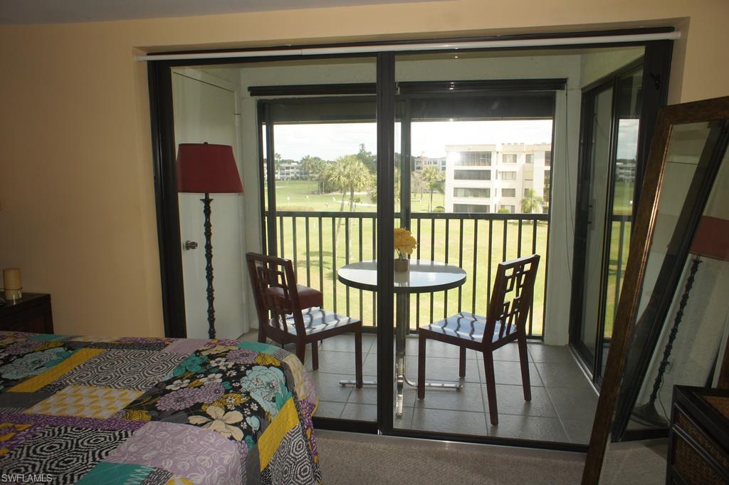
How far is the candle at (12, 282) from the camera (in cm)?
258.0
